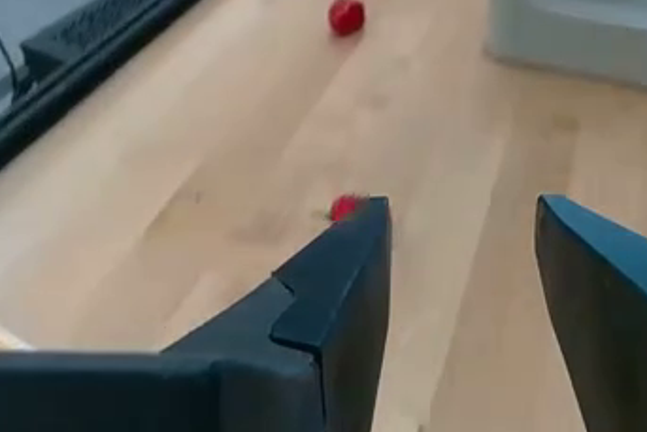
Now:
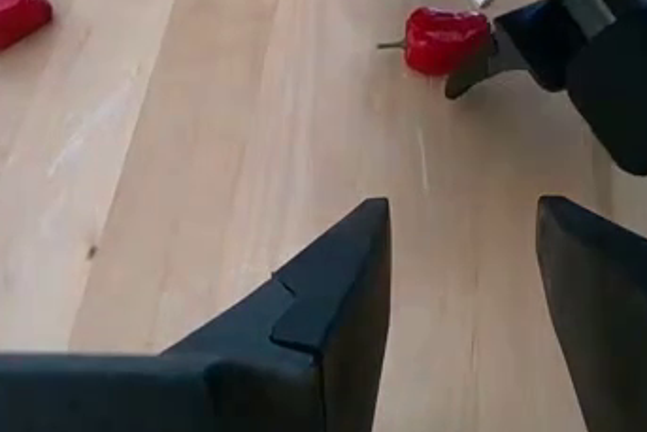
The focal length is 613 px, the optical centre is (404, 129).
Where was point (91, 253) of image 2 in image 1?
[420, 431]
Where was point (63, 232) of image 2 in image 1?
[399, 406]
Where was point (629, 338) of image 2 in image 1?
on the gripper
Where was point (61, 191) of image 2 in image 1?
[397, 371]
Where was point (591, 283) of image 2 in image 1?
on the gripper
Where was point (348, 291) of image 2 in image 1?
on the gripper
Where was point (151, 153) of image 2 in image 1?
[465, 357]
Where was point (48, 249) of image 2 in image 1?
[387, 418]
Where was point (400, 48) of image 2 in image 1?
out of view
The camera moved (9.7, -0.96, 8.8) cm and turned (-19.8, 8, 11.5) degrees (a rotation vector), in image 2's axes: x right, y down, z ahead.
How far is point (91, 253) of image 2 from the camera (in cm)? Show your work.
Match in image 1: (420, 431)
Lens distortion: small
With the camera's turn undone = (420, 431) rotated by (19.8, -8, -11.5) degrees = (371, 199)
Parallax in x = 371 − 91 = 280 px
Pixels from centre = 371 − 404 = -33 px
Depth = (focal length × move right − pixels from centre × move ahead) / parallax = (613 × 9.7 − (-33) × 8.8) / 280 = (5946.1 − (-290.4)) / 280 = 6236.5 / 280 = 22.3 cm
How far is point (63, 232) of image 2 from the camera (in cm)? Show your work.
Match in image 1: (399, 406)
Lens distortion: small
With the camera's turn undone = (399, 406) rotated by (19.8, -8, -11.5) degrees = (348, 183)
Parallax in x = 348 − 63 = 285 px
Pixels from centre = 348 − 404 = -56 px
Depth = (focal length × move right − pixels from centre × move ahead) / parallax = (613 × 9.7 − (-56) × 8.8) / 285 = (5946.1 − (-492.8)) / 285 = 6438.9 / 285 = 22.6 cm
